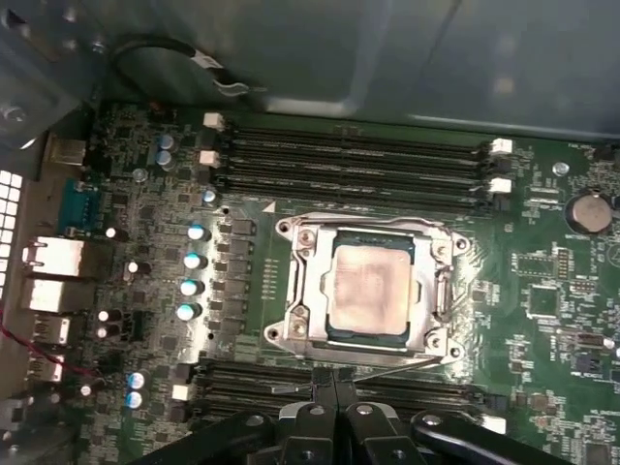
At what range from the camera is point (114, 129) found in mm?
212

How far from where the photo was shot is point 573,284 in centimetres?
20.0

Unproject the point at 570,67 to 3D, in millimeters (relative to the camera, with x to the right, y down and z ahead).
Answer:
(103, -66, 149)

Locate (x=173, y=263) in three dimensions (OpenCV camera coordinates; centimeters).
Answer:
(-7.1, 1.4, 20.3)

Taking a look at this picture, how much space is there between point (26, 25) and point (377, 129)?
156mm

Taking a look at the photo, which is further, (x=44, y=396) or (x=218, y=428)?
(x=44, y=396)

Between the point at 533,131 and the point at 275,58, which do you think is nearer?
the point at 275,58

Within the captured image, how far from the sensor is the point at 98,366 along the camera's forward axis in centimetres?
18.0

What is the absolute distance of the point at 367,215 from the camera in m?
0.205

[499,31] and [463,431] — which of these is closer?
[463,431]

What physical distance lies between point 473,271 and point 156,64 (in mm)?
186

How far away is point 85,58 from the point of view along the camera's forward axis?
0.528 ft

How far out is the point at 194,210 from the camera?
0.206 m

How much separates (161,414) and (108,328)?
51 millimetres

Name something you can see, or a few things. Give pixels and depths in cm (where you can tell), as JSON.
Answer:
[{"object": "cpu cover", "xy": [301, 292], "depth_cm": 19.6}, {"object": "green board", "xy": [542, 292], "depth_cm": 20.0}, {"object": "thin wire locking lever", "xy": [411, 367]}]

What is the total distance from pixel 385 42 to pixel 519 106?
82 mm

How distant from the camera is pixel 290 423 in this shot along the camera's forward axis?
4.32 inches

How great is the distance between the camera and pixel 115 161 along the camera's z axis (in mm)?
209
